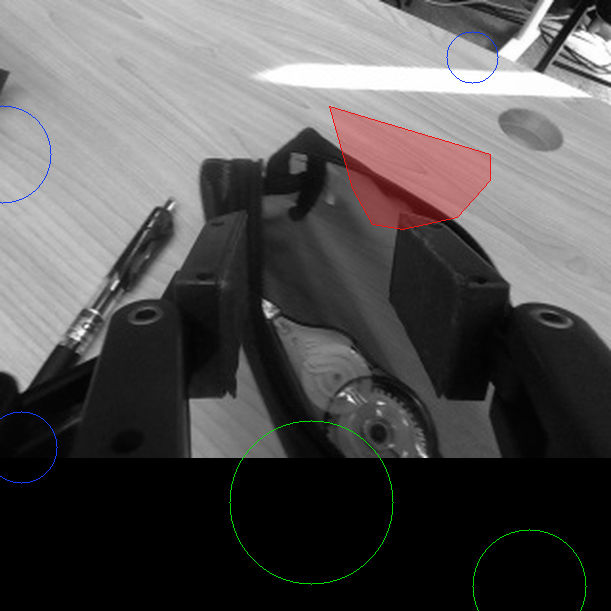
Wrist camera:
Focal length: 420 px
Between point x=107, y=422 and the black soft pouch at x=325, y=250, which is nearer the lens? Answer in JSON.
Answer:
{"value": "point x=107, y=422"}
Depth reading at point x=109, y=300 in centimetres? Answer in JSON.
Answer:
{"value_cm": 19}
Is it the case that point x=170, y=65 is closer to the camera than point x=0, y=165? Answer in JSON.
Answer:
{"value": false}
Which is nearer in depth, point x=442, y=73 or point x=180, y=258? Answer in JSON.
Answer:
{"value": "point x=180, y=258"}
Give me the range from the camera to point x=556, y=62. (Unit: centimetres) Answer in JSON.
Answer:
{"value_cm": 144}
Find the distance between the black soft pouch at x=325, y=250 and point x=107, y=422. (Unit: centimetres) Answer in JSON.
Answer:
{"value_cm": 19}
